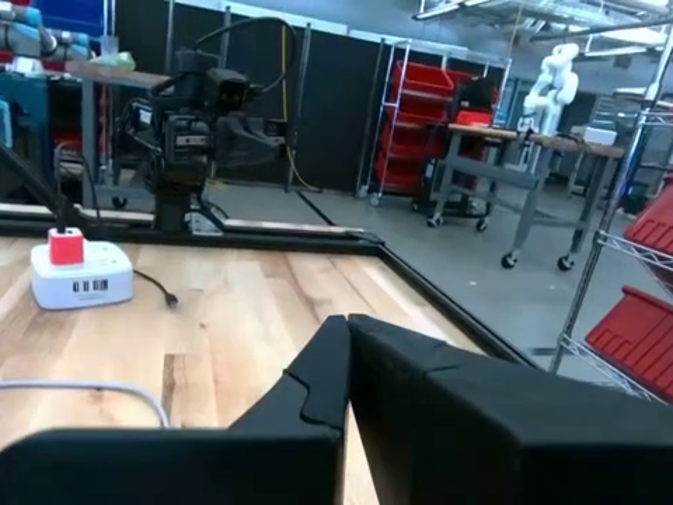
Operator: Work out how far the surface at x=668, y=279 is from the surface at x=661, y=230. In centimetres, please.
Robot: 13.1 cm.
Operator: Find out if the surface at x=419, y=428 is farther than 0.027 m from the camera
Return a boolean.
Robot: True
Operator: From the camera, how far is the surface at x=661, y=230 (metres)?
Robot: 1.243 m.
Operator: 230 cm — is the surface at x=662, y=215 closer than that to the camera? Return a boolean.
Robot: True
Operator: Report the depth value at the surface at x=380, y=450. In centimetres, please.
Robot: 8.0 cm.
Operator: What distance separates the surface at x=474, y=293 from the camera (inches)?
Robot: 113.9 in.
